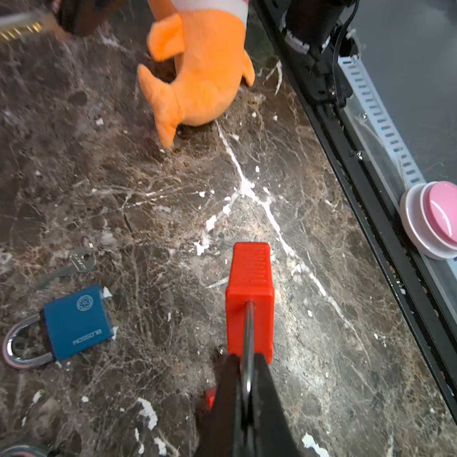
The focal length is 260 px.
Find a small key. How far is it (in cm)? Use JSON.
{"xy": [82, 261], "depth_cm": 20.0}
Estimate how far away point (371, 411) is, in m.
0.225
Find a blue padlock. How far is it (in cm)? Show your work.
Position in the image: (74, 319)
Endpoints: (45, 305), (66, 358)
Apparent size = sqrt((66 - 45)^2 + (358 - 305)^2) = 57 px
True size ≈ 3.6 cm
Depth = focal length * true size / apparent size = 260 * 3.6 / 57 = 16.4 cm
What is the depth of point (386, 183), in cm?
31.4
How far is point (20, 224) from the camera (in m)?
0.198
